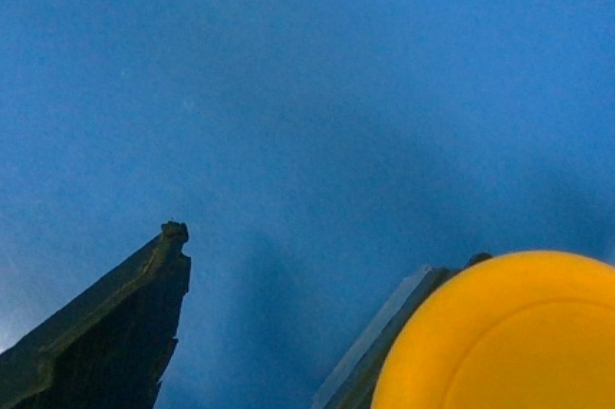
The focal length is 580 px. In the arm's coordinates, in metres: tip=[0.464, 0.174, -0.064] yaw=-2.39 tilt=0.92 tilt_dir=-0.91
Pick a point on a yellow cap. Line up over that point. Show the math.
Yellow cap: pixel (562, 366)
Going straight down, the gripper lands at: (393, 277)
Offset right in the picture: about 0.008 m
Offset up in the picture: about -0.018 m
Picture right, in the arm's axes = (cos(yaw), sin(yaw)) = (cos(-2.39), sin(-2.39)) = (-0.731, -0.683)
Picture up, in the arm's axes = (-sin(yaw), cos(yaw)) = (0.683, -0.731)
Move = offset right * picture right + offset up * picture up = 0.008 * (-0.731, -0.683) + (-0.018) * (0.683, -0.731) = (-0.018, 0.008) m
Goal = tip + move = (0.464, 0.174) + (-0.018, 0.008) = (0.446, 0.182) m
Length of the move = sqrt((-0.018)^2 + 0.008^2) = 0.01970 m
Already lined up (within 0.02 m)? 0.01970 < 0.02, so yes
